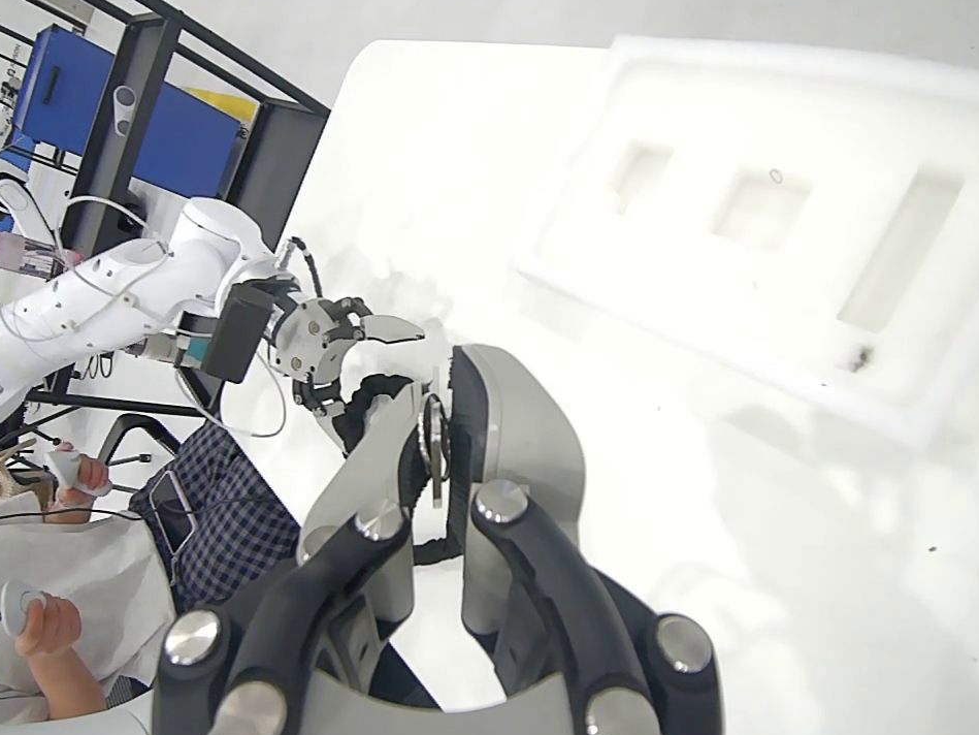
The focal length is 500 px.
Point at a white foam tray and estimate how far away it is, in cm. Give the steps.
Position in the image: (801, 218)
Edges: (735, 370), (869, 60)
Span in pixels = √((869 - 735)² + (370 - 60)²) = 338 px
Real span ≈ 20.3 cm
Depth = focal length · real span / span in pixels = 500 · 20.3 / 338 = 30.0 cm
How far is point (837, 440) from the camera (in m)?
0.298
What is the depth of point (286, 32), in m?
2.035
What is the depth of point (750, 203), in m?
0.320
